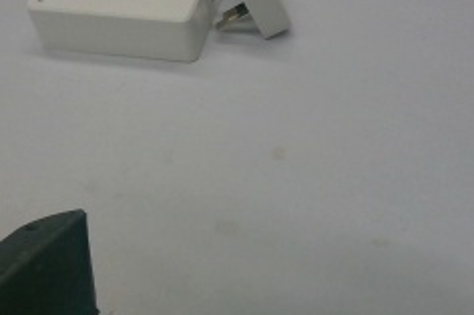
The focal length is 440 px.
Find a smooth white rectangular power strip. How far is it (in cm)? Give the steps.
Position in the image: (117, 5)
Edge pixels: (29, 9), (213, 9)
Size in the image = 213 - 29 = 184 px
Real size: about 9.2 cm
Depth = focal length * real size / size in the image = 440 * 9.2 / 184 = 22.0 cm
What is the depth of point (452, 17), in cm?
24.6
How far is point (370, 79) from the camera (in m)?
0.217
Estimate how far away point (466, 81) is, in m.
0.216
